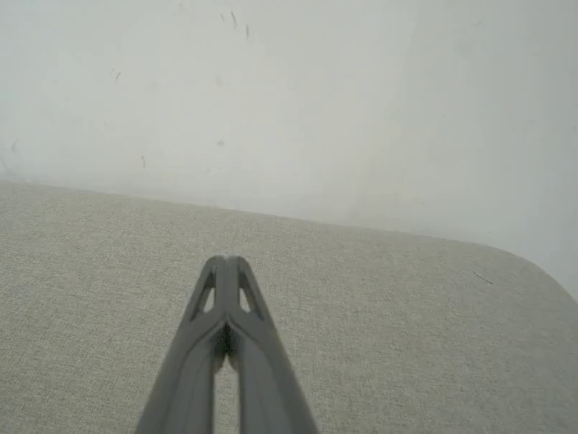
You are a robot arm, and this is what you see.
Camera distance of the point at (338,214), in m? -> 0.591 m.
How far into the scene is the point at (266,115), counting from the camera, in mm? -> 503 mm.
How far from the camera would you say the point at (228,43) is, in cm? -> 45.0 cm.
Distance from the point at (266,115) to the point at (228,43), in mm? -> 107 mm.
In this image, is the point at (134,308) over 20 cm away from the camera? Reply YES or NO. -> YES.
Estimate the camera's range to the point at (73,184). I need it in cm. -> 56.4 cm.
